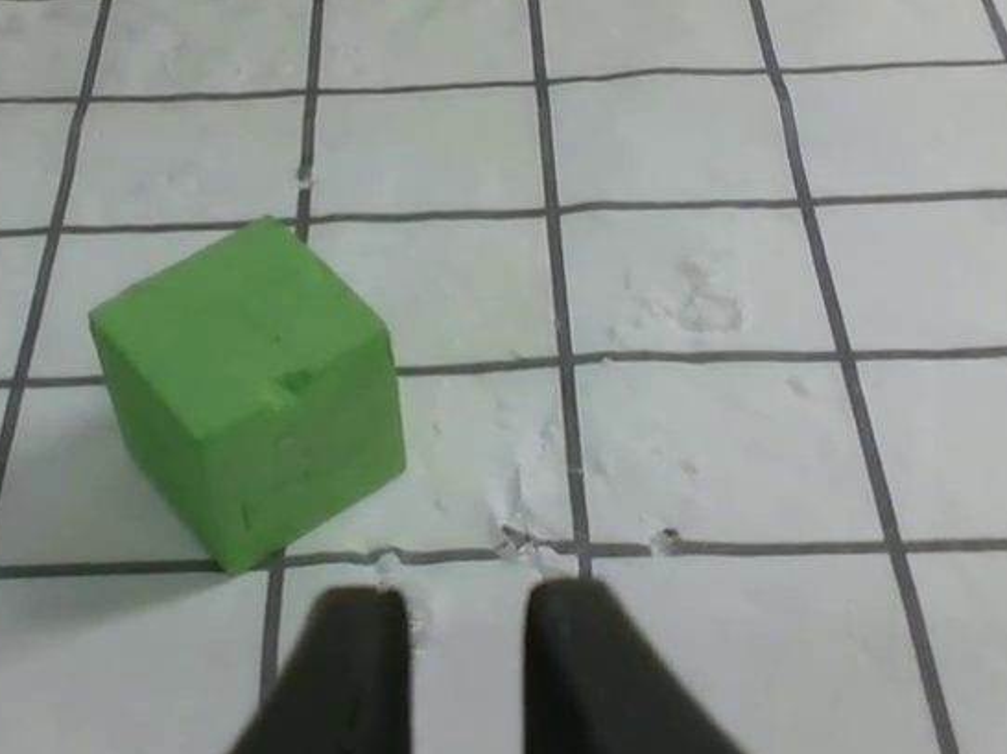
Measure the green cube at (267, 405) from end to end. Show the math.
Actual size ≈ 4.8 cm
Endpoints: (178, 262), (334, 513)
Size in pixels = sqrt((334 - 178)^2 + (513 - 262)^2) = 296 px
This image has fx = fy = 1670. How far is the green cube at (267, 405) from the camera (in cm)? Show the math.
Depth = focal length * actual size / size in pixels = 1670 * 4.8 / 296 = 27.1 cm
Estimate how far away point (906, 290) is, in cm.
30.4
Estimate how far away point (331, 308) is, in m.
0.257
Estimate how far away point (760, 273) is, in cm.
30.9
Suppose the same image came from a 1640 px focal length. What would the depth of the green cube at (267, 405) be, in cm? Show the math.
Depth = focal length * actual size / size in pixels = 1640 * 4.8 / 296 = 26.6 cm
